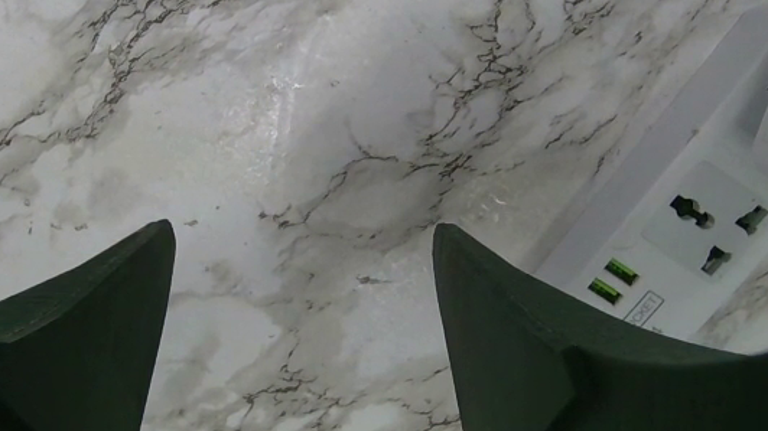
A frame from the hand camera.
How far away from the fingertips is the white socket strip at (x=687, y=219)? Answer: ~5.7 inches
